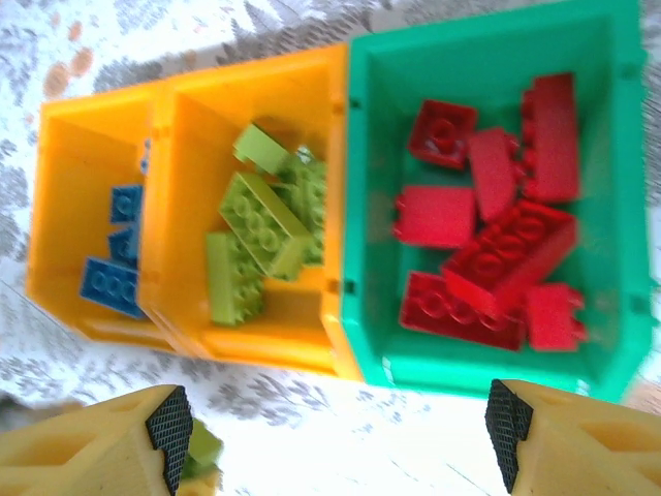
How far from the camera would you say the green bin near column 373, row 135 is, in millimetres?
About 201 millimetres from the camera.

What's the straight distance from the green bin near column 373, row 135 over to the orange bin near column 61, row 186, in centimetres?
The distance is about 24.0 centimetres.

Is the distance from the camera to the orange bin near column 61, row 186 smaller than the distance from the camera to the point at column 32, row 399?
Yes.

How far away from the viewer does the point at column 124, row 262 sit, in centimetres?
The point at column 124, row 262 sits about 32.1 centimetres away.

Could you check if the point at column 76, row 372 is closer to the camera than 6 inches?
No.

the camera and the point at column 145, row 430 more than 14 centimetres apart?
No.

